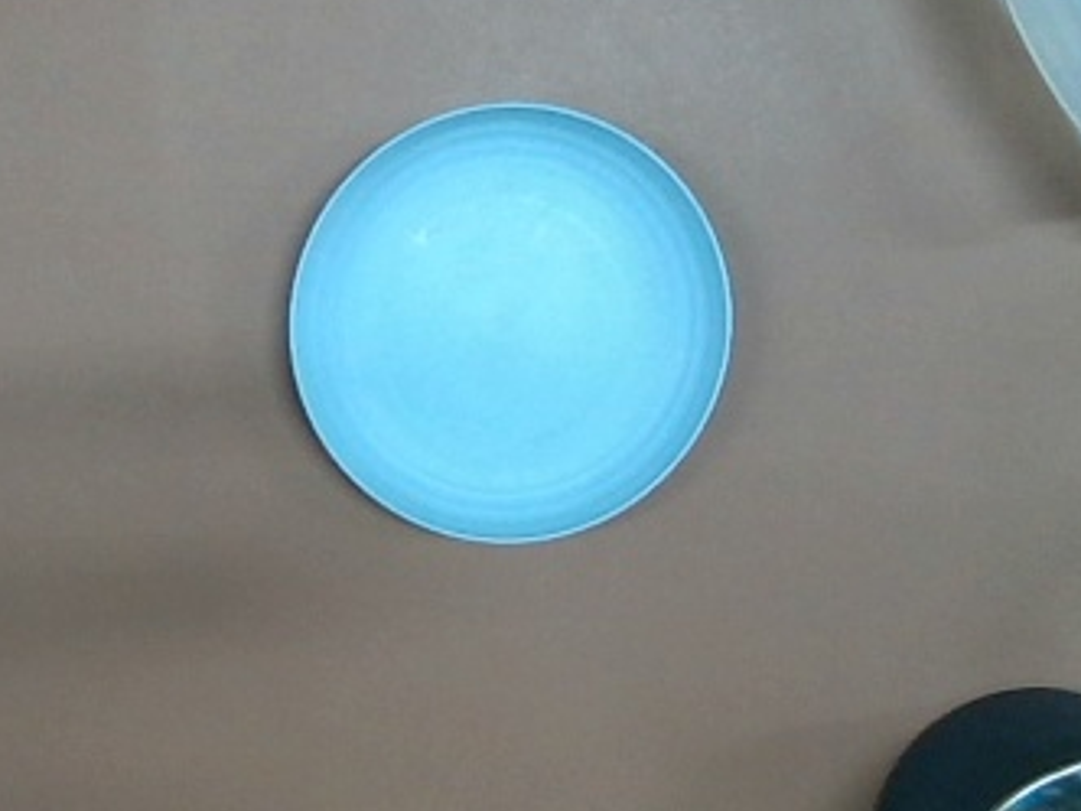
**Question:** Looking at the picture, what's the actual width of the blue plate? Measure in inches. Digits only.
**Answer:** 8.0

